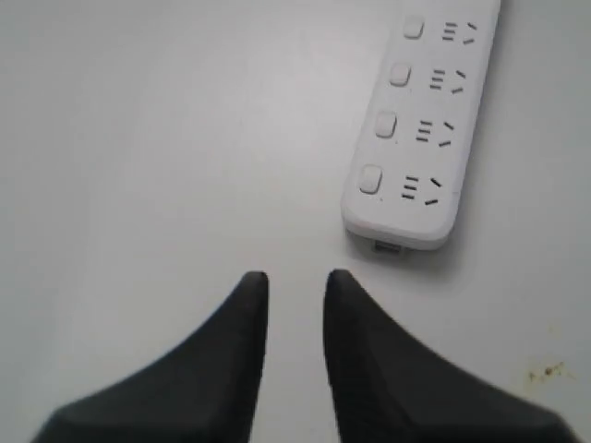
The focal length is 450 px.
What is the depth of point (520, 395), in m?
0.063
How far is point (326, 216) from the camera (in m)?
0.318
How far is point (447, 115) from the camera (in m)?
0.301
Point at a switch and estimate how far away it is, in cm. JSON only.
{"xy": [370, 179], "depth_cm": 29.3}
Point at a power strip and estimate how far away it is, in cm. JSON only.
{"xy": [403, 186], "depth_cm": 28.7}
